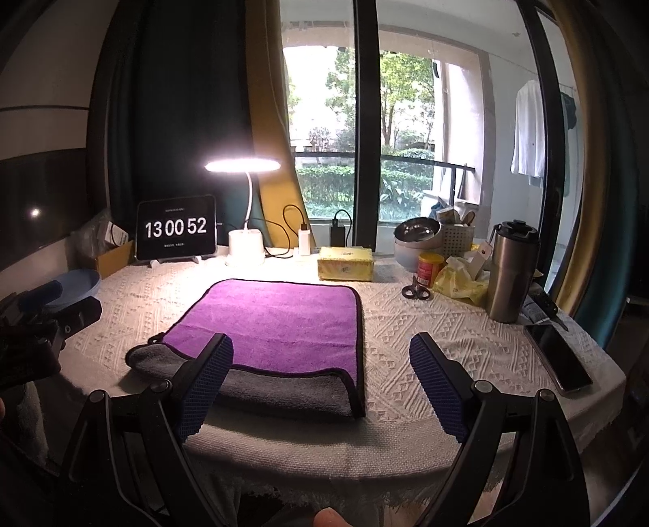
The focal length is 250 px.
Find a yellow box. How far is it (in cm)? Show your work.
Location: (336, 262)
Endpoints: (317, 262), (373, 264)
Span in pixels = sqrt((373 - 317)^2 + (264 - 262)^2) = 56 px
Actual span: about 11.8 cm
Distance from the camera = focal length * actual span / span in pixels = 250 * 11.8 / 56 = 52.7 cm
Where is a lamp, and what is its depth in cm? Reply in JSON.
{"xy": [246, 242], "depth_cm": 63.3}
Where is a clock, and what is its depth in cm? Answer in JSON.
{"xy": [177, 227], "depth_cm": 61.7}
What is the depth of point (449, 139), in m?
2.29
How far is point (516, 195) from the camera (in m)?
1.81
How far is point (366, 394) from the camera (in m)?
0.25
